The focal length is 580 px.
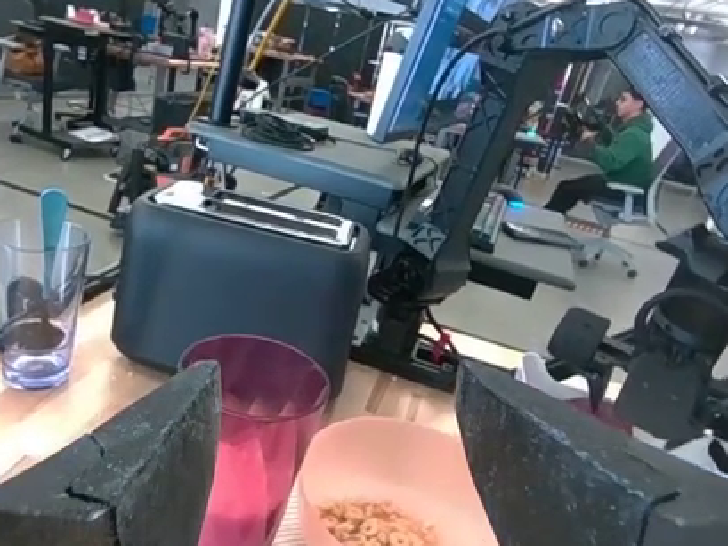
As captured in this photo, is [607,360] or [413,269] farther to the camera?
[413,269]

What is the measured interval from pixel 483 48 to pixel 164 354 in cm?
43.1

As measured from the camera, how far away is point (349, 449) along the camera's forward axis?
47.6cm

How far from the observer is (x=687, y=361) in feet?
1.607

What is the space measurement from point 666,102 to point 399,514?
0.391m

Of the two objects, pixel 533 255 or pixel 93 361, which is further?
pixel 533 255

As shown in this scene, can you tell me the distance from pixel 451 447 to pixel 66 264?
1.192 feet

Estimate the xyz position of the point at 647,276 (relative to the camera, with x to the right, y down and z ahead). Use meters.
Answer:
(1.928, 0.027, 4.248)

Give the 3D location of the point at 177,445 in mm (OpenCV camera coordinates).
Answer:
(-25, 23, 75)

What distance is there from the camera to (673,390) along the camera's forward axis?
0.486 meters

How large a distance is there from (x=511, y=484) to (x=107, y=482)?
0.058 metres

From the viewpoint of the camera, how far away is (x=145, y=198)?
53.0 cm

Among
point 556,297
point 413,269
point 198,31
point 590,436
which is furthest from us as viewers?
point 198,31

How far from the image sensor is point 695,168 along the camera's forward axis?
1.544 feet

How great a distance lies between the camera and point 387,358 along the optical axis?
70.6 centimetres

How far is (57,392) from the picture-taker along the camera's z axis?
504 mm

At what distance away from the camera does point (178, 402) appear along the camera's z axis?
3.22 inches

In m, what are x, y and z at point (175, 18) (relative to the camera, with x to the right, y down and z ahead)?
(-1.507, -2.034, 4.467)

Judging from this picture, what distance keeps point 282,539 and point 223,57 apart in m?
0.972

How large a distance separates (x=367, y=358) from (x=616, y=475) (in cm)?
64.6

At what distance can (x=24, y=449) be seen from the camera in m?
0.431

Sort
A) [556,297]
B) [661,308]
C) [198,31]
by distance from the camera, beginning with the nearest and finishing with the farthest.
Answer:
1. [661,308]
2. [556,297]
3. [198,31]
